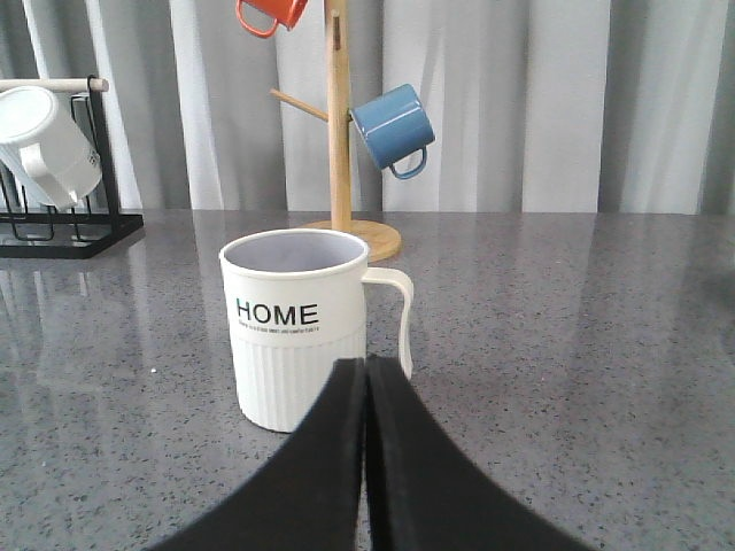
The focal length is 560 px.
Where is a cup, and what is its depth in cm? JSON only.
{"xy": [394, 126], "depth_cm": 54.6}
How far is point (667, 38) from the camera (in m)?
0.65
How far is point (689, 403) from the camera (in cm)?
33.4
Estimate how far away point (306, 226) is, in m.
0.66
